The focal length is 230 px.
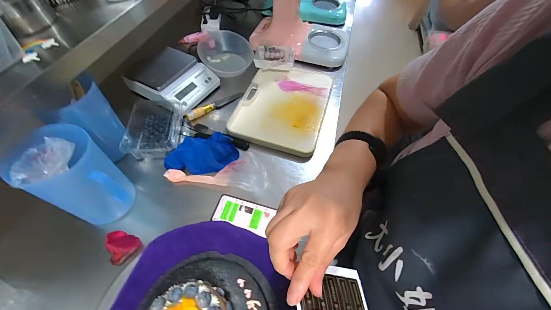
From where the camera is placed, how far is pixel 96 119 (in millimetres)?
542

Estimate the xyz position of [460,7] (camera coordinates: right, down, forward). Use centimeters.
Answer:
(38.6, -30.8, 48.8)

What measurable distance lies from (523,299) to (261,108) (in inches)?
26.45

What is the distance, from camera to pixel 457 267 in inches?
7.38

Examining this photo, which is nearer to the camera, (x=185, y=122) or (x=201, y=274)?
(x=201, y=274)

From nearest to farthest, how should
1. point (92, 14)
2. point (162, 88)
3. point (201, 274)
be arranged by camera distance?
point (201, 274) → point (92, 14) → point (162, 88)

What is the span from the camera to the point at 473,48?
0.720ft

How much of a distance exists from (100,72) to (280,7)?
31.76 inches

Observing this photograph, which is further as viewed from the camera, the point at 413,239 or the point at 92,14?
the point at 92,14

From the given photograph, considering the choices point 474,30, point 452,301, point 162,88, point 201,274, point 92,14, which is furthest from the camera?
point 162,88

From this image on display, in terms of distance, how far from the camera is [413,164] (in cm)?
25.4

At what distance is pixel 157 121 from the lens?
0.70 m

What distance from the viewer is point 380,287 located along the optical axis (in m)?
0.25

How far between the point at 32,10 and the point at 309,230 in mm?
643

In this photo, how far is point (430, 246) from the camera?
212mm

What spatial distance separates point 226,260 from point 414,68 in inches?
15.23

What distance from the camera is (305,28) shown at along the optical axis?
1011mm

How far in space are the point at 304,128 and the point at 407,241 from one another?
49.7 cm

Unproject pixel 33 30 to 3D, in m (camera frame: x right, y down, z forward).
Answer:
(-0.470, -0.241, 0.454)

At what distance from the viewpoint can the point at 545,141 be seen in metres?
0.17

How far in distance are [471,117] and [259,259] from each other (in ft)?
1.10

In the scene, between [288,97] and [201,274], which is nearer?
[201,274]

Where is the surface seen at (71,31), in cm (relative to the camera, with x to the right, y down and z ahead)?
(-47.2, -28.5, 54.2)
